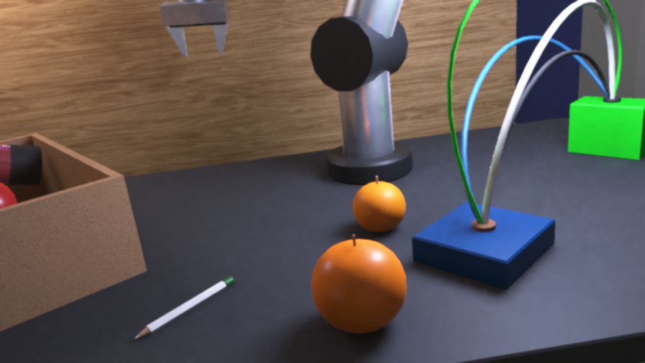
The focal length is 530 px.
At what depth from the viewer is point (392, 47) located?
791 millimetres

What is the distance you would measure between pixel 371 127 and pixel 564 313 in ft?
1.407

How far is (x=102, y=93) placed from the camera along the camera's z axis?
1.196 metres

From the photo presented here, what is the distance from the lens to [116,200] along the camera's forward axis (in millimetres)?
587

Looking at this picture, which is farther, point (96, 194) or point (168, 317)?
point (96, 194)

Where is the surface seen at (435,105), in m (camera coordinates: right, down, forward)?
(0.277, -0.185, 1.289)

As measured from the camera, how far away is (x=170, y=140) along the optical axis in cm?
124.6

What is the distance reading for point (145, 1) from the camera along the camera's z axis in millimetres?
1145

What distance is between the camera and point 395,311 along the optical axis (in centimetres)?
44.5

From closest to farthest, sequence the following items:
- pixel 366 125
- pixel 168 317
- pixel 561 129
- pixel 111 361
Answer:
pixel 111 361, pixel 168 317, pixel 366 125, pixel 561 129

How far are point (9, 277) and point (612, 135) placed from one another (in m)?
0.821

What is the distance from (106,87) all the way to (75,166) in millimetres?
555

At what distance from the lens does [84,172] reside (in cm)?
67.3

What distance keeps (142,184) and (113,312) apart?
44.2 cm

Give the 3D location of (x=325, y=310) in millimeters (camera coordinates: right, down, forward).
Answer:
(3, 108, 444)

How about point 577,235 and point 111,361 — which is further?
point 577,235

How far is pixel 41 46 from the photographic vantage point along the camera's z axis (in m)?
1.151

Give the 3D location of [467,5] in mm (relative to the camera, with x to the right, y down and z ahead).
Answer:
(335, -407, 1221)

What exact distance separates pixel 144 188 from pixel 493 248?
0.633 m

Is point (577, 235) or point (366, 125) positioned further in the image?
point (366, 125)

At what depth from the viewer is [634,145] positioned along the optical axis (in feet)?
2.586

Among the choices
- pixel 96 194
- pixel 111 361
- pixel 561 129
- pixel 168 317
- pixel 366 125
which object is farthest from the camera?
pixel 561 129

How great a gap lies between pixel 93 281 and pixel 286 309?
0.756 feet
